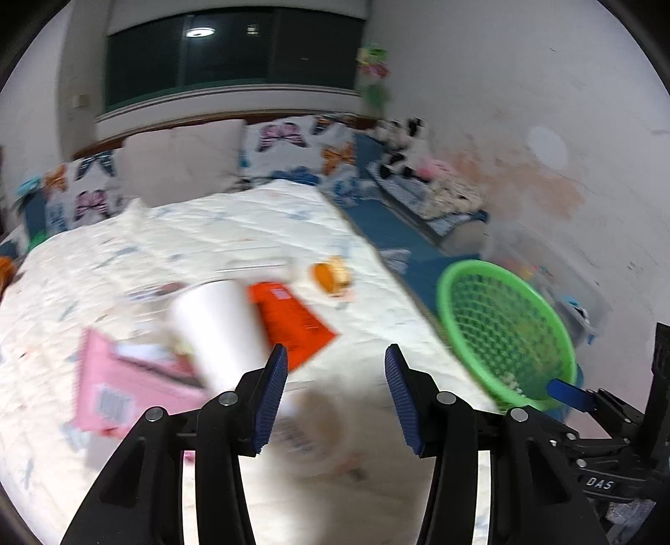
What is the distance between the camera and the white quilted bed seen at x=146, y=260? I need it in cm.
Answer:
31.1 cm
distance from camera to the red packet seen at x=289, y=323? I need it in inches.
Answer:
9.6 in
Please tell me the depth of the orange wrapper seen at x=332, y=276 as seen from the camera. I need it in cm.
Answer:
29.3 cm
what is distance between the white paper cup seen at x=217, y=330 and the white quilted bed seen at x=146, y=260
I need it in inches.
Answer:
9.9 in
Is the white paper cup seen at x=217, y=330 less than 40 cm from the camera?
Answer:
yes
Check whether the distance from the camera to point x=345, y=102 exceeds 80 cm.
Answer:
yes
